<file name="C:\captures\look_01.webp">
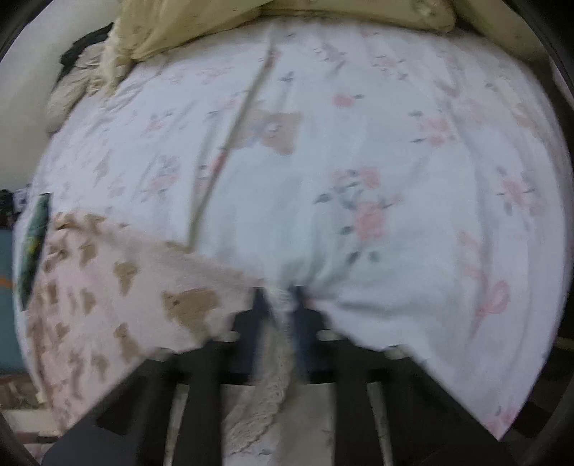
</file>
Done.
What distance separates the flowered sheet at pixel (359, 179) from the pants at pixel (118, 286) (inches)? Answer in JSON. {"result_in": 9.4}
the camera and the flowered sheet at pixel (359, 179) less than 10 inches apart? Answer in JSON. {"result": true}
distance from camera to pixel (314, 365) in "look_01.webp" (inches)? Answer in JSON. {"result_in": 2.5}
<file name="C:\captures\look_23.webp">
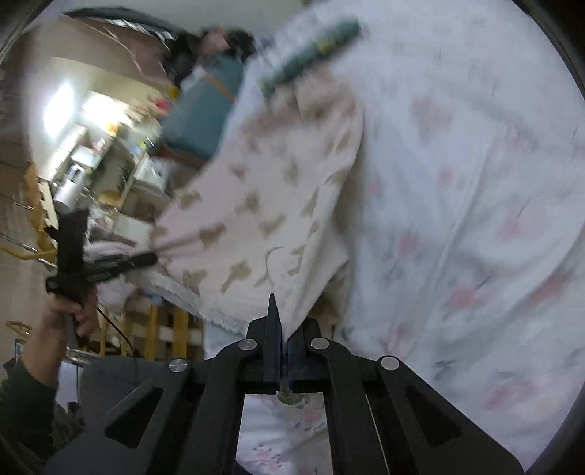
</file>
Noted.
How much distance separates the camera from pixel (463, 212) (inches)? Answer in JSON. {"result_in": 5.7}
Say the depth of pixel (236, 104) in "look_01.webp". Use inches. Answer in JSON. {"result_in": 7.7}
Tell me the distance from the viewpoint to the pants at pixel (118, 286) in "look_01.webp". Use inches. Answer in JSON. {"result_in": 7.0}
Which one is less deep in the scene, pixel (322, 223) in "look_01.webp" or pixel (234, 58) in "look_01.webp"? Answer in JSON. {"result": "pixel (322, 223) in \"look_01.webp\""}
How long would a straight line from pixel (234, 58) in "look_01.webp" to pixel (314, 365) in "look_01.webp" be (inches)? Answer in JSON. {"result_in": 14.1}
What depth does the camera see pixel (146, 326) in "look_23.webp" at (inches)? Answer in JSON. {"result_in": 55.7}
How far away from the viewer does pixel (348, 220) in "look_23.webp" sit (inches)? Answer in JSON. {"result_in": 9.3}
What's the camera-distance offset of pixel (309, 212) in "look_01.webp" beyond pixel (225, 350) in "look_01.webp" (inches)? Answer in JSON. {"result_in": 2.8}
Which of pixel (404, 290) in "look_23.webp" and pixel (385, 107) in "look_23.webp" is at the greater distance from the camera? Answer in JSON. {"result": "pixel (385, 107) in \"look_23.webp\""}
